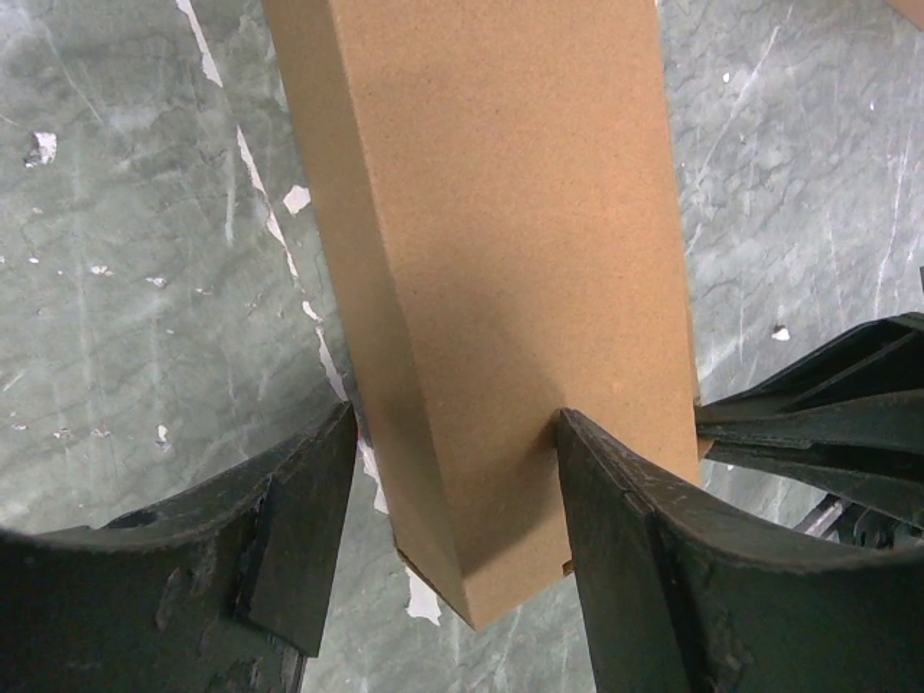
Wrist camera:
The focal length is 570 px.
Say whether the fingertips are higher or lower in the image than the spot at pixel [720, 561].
The fingertips are higher in the image.
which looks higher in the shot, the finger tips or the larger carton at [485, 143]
The larger carton at [485, 143] is higher in the shot.
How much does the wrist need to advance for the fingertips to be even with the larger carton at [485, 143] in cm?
About 3.7 centimeters, forward only.
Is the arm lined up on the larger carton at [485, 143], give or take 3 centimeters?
No
